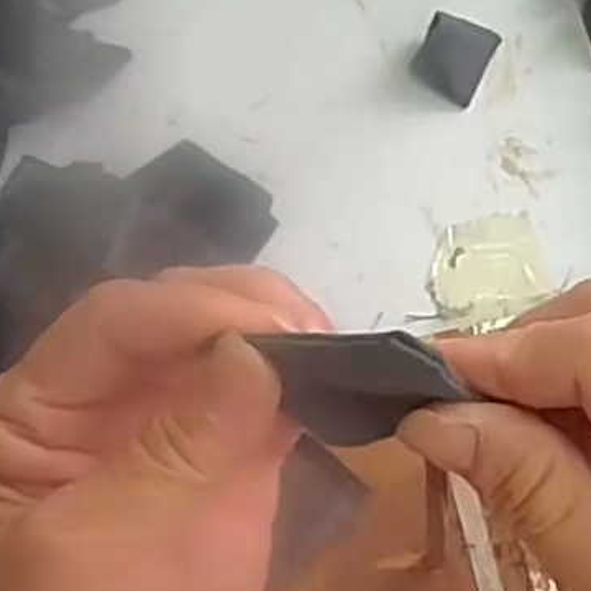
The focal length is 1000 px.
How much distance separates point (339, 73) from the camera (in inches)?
19.86

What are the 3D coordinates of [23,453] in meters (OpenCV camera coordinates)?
(-0.053, 0.031, 0.213)

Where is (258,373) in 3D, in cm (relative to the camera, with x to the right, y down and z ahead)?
(-0.6, 1.4, 19.1)

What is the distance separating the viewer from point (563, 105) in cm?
48.7

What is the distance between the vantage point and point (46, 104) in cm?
50.0

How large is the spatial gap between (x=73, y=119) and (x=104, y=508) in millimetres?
340

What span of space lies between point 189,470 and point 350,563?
220 mm

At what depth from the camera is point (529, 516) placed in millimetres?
187

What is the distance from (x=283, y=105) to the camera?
1.639ft

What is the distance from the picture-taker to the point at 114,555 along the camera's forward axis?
19.4 cm

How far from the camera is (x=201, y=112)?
50.0cm

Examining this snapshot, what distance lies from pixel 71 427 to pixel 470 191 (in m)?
0.301

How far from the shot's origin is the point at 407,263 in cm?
46.0

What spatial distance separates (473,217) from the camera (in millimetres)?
467

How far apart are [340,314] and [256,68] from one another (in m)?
0.143

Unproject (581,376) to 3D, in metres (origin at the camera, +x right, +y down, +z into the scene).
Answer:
(0.052, 0.015, 0.178)
